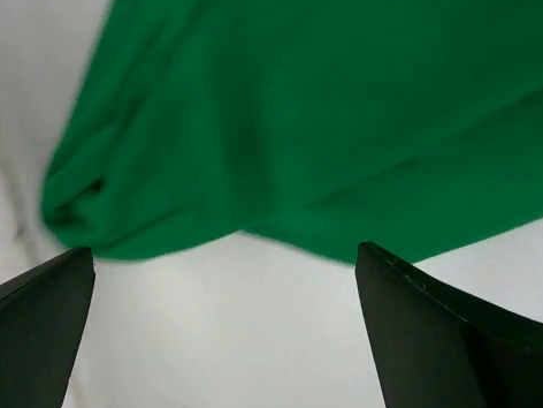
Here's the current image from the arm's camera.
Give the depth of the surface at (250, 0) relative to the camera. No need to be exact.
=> The surface at (250, 0) sits about 25 centimetres away.
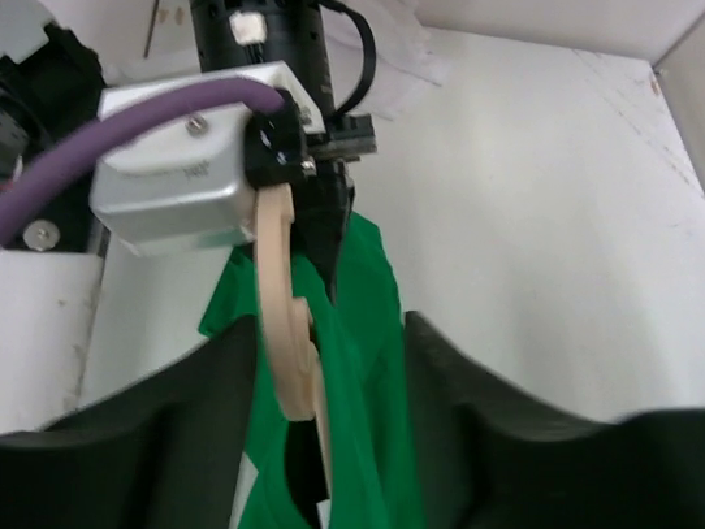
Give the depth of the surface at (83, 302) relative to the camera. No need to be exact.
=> The surface at (83, 302) sits about 45 centimetres away.
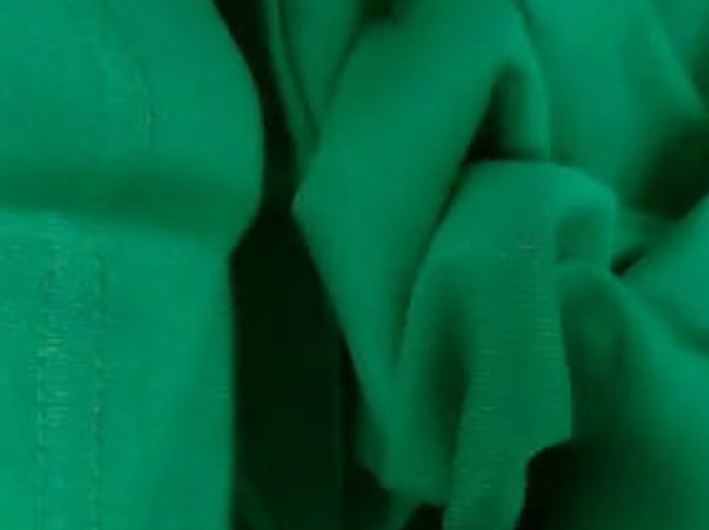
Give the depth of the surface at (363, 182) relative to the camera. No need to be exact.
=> The surface at (363, 182) sits about 13 centimetres away.
